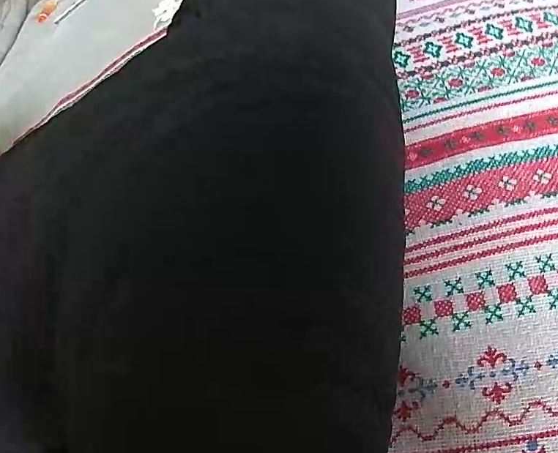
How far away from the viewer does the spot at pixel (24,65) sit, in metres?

0.832 m

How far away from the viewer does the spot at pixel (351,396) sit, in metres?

0.096 m

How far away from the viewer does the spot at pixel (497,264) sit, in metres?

0.137 m

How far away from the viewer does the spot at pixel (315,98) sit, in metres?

0.148 m

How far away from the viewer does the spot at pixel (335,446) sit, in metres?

0.087 m

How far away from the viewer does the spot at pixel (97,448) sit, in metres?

0.089 m

